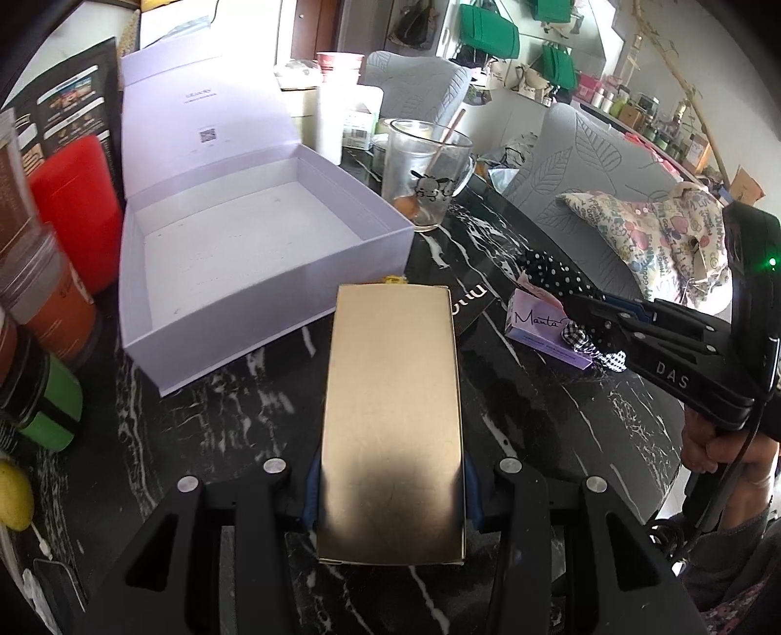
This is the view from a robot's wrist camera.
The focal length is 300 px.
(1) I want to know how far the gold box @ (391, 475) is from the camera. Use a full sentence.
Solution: The z-distance from the camera to the gold box @ (391, 475) is 83 millimeters.
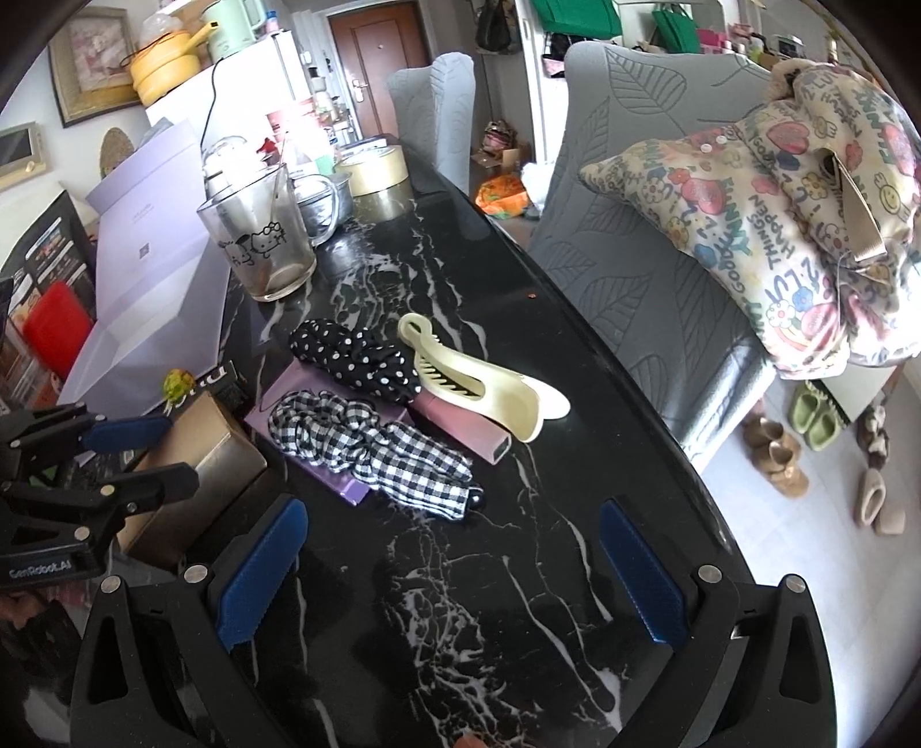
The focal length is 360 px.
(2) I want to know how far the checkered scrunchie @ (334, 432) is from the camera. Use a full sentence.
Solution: The z-distance from the camera to the checkered scrunchie @ (334, 432) is 131 millimeters.
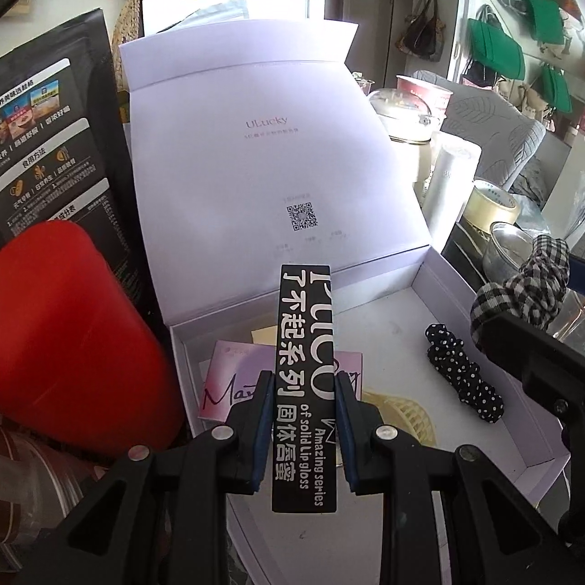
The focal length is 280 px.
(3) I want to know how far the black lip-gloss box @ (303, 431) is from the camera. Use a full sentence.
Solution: The z-distance from the camera to the black lip-gloss box @ (303, 431) is 103 millimeters.
